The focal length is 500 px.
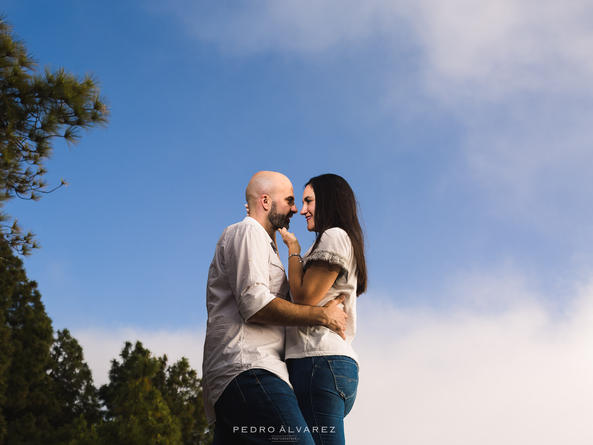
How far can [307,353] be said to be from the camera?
2.55 metres

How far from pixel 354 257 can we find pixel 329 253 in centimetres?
23

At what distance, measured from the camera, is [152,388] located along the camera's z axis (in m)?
11.2

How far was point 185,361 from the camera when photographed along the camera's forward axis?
16243 millimetres

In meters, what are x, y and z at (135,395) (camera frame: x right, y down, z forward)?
(-3.48, 3.73, 10.63)

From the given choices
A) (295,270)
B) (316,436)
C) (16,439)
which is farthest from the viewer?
(16,439)

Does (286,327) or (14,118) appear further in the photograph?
(14,118)

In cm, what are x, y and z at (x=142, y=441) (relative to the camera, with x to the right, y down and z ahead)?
(-291, 412, 928)

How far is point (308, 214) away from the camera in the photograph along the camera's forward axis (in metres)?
3.26

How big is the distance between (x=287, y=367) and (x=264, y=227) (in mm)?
947

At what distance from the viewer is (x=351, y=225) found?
119 inches

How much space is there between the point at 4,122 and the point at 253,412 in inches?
251

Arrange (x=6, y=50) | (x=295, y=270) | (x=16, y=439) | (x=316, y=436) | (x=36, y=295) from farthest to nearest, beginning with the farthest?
1. (x=36, y=295)
2. (x=16, y=439)
3. (x=6, y=50)
4. (x=295, y=270)
5. (x=316, y=436)

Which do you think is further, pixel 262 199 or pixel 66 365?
pixel 66 365

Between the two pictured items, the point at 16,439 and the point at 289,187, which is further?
the point at 16,439

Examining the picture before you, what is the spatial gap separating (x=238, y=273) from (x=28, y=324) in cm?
1605

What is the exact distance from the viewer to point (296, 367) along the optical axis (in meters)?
2.57

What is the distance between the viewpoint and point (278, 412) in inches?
90.2

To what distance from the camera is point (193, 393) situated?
52.4ft

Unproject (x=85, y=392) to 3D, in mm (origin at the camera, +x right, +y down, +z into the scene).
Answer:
(-7478, 6039, 17446)

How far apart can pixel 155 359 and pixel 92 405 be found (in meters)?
7.27

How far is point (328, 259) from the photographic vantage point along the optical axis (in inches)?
107

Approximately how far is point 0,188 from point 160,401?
20.1 feet
